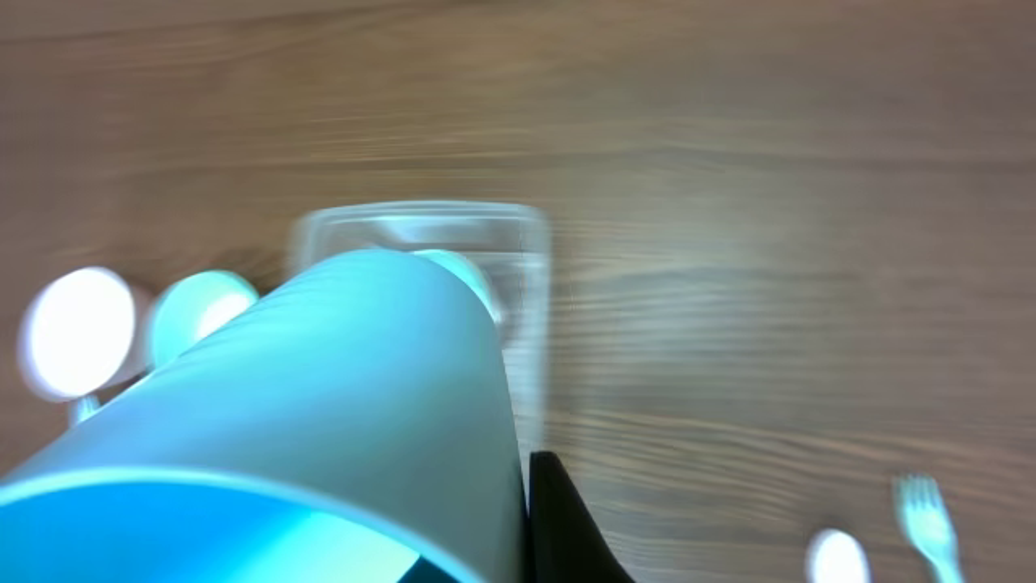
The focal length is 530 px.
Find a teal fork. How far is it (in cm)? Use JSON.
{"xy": [923, 512], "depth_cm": 35.3}
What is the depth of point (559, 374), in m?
0.431
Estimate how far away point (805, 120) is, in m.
0.415
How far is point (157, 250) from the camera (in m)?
0.547
